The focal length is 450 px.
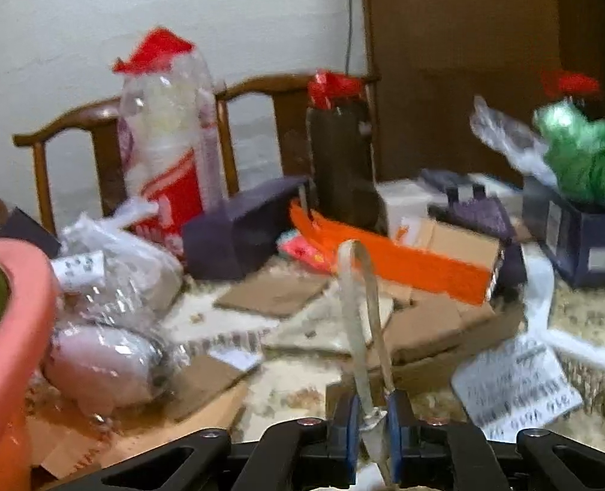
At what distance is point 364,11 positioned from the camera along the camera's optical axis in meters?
1.320

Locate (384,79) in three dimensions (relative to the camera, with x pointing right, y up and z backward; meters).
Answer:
(0.244, 0.532, -1.341)

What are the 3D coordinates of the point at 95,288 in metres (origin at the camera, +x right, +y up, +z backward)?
(-0.148, -0.026, -0.294)

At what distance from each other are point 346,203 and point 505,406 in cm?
30.8

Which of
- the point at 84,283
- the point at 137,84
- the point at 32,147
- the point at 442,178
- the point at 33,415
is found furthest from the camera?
the point at 32,147

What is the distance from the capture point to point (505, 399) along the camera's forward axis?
0.615 feet

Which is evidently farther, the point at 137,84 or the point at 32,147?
the point at 32,147

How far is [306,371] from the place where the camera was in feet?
0.826

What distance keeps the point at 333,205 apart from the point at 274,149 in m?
0.904

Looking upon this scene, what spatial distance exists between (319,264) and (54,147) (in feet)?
3.748

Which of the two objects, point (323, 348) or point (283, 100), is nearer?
point (323, 348)

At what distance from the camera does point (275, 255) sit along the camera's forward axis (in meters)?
0.436

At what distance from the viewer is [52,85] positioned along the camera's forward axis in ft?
3.659

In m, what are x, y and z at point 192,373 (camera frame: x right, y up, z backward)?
(-0.067, -0.074, -0.255)

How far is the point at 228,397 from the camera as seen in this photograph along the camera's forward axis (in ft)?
0.727

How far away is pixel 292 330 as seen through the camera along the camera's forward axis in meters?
0.283

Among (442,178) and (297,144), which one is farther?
(297,144)

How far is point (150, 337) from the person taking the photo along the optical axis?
0.241 metres

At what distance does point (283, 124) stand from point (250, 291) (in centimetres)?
88.0

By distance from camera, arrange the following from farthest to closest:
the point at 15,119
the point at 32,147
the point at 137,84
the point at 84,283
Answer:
the point at 15,119 → the point at 32,147 → the point at 137,84 → the point at 84,283

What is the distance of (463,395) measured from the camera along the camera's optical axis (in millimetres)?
193

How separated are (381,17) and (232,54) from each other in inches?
18.31

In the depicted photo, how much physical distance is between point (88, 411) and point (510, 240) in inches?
11.06
